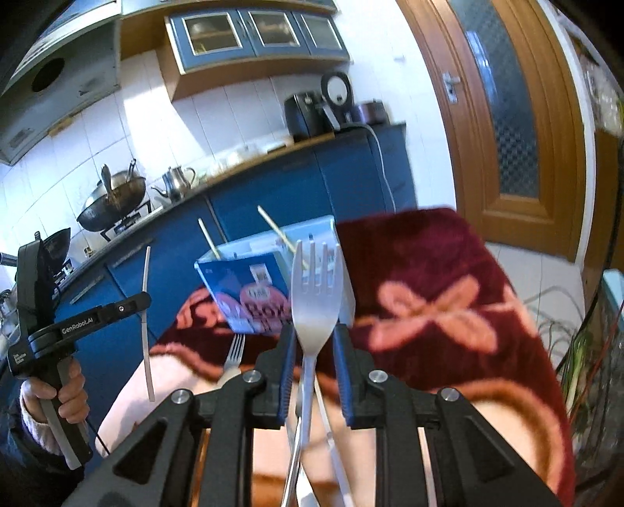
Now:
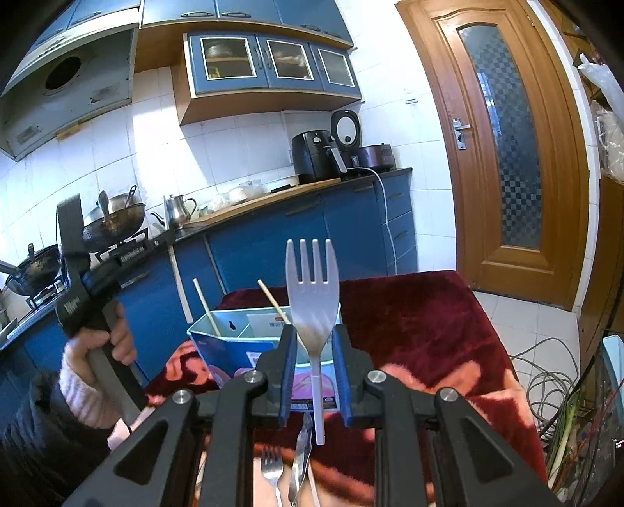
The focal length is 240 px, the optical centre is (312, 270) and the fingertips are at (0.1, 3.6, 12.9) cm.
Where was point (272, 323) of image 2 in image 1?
[272, 244]
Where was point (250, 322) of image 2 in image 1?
[252, 249]
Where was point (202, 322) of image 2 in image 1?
[208, 257]
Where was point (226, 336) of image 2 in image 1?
[231, 259]
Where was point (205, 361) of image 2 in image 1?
[214, 295]
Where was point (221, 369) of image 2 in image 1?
[228, 295]
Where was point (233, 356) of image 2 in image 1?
[238, 276]
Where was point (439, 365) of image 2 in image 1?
[437, 280]
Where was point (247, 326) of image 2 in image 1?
[250, 252]
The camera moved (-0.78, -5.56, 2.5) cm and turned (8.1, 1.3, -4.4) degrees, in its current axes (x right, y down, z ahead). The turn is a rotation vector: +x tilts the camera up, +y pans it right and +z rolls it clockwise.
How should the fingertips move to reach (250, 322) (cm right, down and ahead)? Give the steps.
Match in image 1: (252, 249)
Lens distortion: small
With the camera's turn undone = (252, 249) rotated by (-8.1, -1.3, 4.4) degrees = (247, 278)
Shift in y = 278 - 322 = -44 px
Pixels from centre = 278 - 270 = 8 px
Depth = (focal length * move down - pixels from centre * move ahead) / shift = (240 * (-5.56) - 8 * 2.5) / (-44) = (-1334.4 - 20) / (-44) = -1354.4 / (-44) = 30.8 cm
Right of the camera ≈ -8.3 cm
Down from the camera ≈ 6.9 cm
Offset = (right, down, depth) - fingertips = (-8.3, 6.9, 30.8) - (0.1, 3.6, 12.9) = (-8.4, 3.3, 17.9) cm
If I closed now, would that point be between the fingertips? no
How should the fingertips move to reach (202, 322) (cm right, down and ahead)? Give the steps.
Match in image 1: (208, 257)
Lens distortion: too large to triangulate
Depth ≈ 29.9 cm
Right of the camera ≈ -15.2 cm
Down from the camera ≈ 7.1 cm
Offset = (right, down, depth) - fingertips = (-15.2, 7.1, 29.9) - (0.1, 3.6, 12.9) = (-15.3, 3.5, 17.0) cm
If I closed now, would that point be between the fingertips? no
